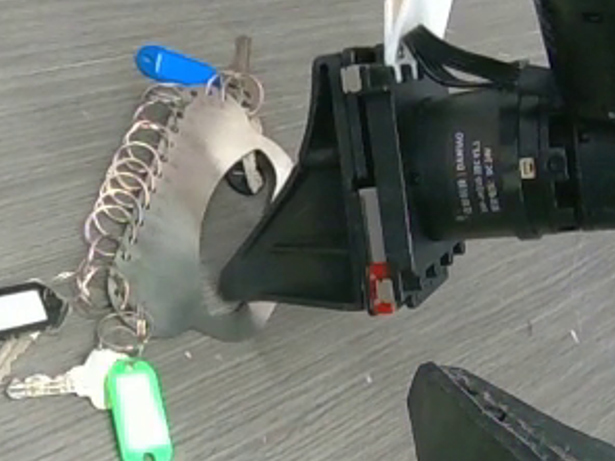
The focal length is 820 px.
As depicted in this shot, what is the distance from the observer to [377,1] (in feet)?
1.850

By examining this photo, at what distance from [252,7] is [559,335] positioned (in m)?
0.264

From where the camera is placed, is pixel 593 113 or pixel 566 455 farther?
pixel 593 113

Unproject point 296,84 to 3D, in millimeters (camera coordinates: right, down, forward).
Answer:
(-8, -84, 479)

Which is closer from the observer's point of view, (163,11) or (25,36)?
(25,36)

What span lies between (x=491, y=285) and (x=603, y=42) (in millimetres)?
258

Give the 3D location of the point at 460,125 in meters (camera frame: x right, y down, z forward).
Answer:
(0.053, -0.036, 0.297)

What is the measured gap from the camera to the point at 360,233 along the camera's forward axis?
309 millimetres

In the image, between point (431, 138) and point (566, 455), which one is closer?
point (566, 455)

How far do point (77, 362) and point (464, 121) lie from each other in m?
0.176

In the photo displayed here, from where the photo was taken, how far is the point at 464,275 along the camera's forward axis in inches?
18.54

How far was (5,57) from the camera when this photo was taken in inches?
15.06

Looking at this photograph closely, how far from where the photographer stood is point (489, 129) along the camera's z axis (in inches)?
11.44

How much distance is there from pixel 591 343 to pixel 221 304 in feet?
0.798

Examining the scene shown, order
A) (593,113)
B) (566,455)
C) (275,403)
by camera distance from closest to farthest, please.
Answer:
(566,455)
(593,113)
(275,403)

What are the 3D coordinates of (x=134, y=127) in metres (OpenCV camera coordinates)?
(-0.086, -0.051, 0.400)

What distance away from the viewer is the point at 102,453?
0.309 metres

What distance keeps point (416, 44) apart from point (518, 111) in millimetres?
49

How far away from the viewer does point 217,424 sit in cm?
34.2

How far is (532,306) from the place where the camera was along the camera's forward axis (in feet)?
1.602

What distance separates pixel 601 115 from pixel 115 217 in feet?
0.685

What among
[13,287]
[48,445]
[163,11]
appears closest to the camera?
[48,445]

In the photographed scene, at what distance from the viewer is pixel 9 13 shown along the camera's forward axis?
0.398 metres
